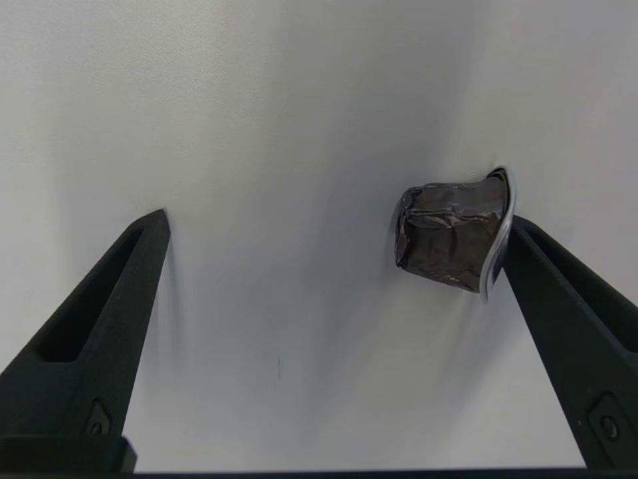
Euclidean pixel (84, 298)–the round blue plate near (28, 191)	Not in view
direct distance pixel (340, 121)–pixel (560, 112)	57 millimetres
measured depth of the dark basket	Not in the image
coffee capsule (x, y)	(452, 229)
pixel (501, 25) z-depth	102 millimetres
